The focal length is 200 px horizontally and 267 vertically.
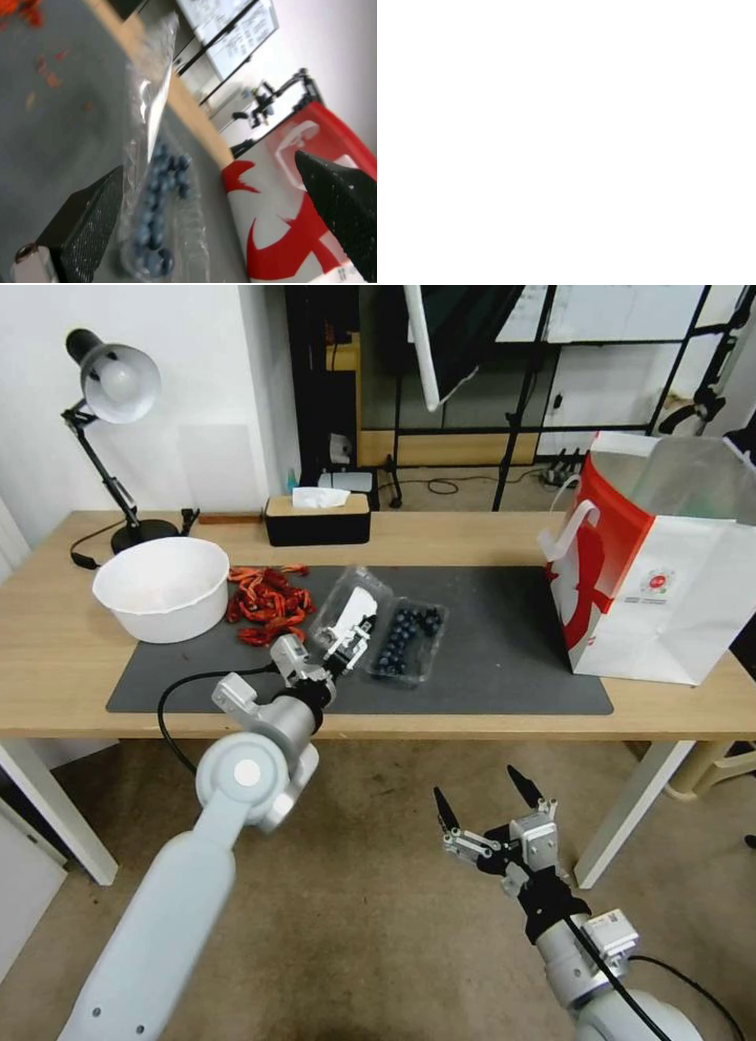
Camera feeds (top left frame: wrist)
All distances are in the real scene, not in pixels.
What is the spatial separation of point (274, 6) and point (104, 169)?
2855mm

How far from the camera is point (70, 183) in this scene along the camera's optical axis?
166 mm

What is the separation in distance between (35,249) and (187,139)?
415 millimetres

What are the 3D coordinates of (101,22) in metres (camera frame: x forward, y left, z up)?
(0.360, 0.154, 0.156)

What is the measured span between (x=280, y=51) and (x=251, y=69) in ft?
1.421

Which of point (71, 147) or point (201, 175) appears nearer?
point (71, 147)

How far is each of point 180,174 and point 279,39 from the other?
2.916 meters

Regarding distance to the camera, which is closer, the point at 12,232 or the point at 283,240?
the point at 12,232

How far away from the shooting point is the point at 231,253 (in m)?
0.388

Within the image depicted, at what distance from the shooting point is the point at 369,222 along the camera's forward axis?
0.067 m

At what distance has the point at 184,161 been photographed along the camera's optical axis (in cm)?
29.8

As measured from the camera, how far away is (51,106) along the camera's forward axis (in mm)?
185

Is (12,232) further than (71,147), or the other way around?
(71,147)

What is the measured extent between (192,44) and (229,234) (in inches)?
98.11

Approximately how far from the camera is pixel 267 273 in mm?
389

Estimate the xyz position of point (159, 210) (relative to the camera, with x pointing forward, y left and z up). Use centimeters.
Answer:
(21.7, 3.1, -5.6)

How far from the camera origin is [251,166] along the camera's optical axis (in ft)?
1.724

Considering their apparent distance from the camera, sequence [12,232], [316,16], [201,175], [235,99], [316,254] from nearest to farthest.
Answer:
[12,232]
[316,254]
[201,175]
[316,16]
[235,99]

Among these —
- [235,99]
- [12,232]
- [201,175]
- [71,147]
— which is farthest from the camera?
[235,99]

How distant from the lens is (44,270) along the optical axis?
0.061 m

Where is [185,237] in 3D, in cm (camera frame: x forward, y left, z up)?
(27.6, 0.5, -9.9)

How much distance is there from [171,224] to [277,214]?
0.877 ft

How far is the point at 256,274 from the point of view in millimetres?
402
